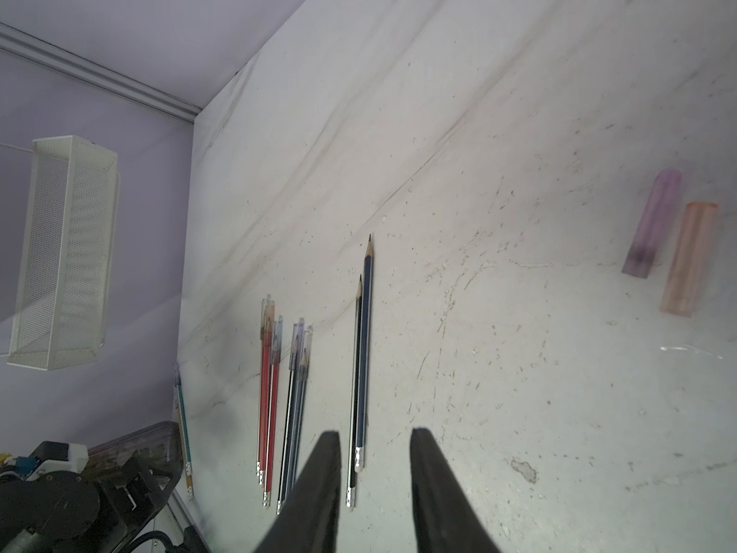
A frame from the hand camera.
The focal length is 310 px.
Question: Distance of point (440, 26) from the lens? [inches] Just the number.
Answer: 9.4

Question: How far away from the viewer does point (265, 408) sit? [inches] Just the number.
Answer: 15.1

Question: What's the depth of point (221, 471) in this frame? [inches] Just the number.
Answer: 18.3

